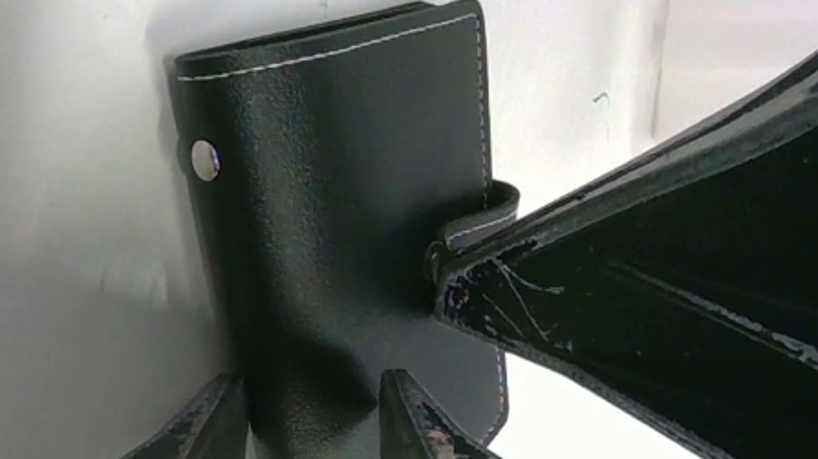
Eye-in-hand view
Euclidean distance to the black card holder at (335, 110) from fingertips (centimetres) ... 5.1
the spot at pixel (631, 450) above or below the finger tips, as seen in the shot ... below
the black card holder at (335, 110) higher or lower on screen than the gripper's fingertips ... higher
